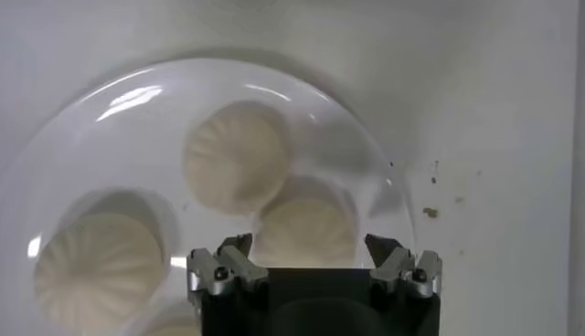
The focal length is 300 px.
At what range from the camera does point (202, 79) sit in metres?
0.232

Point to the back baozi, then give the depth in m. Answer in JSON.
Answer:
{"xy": [306, 228], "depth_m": 0.251}

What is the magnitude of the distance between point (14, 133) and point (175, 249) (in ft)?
0.496

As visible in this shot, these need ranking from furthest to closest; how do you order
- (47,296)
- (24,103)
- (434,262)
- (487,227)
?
(487,227) > (24,103) > (47,296) > (434,262)

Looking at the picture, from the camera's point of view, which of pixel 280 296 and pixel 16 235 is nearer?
pixel 280 296

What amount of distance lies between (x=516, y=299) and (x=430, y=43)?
9.94 inches

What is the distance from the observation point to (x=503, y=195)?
28.1 cm

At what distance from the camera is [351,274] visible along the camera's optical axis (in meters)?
0.158

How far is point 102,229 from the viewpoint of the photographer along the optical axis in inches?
8.64

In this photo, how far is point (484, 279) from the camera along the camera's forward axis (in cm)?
27.3

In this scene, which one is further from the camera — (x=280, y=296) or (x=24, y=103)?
(x=24, y=103)

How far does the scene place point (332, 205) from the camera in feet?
0.831

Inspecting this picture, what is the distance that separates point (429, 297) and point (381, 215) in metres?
0.113

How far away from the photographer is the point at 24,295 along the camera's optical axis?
21.4 centimetres

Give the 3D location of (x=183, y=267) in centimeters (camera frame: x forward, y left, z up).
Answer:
(23.6, 8.9, -7.7)

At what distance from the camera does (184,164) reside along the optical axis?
23.9 cm

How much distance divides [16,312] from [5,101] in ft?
0.513

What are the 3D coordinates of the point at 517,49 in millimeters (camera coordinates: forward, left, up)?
(292, -219, 118)
